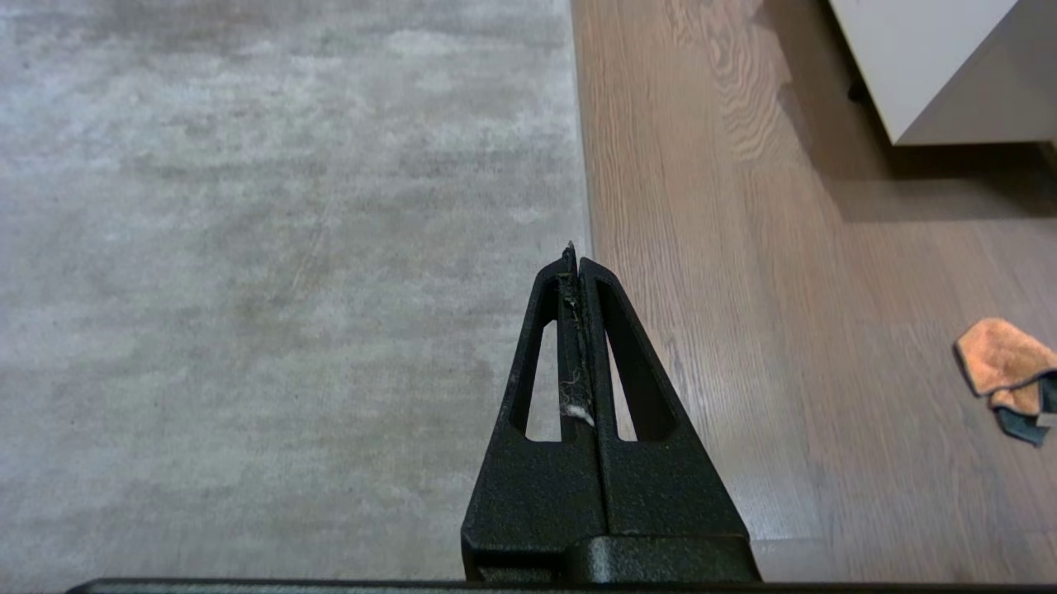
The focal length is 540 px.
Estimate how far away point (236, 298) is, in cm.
81.2
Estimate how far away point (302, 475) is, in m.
0.700
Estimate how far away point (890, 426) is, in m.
0.724
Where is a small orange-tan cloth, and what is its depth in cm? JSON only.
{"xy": [1007, 357], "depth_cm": 73.8}
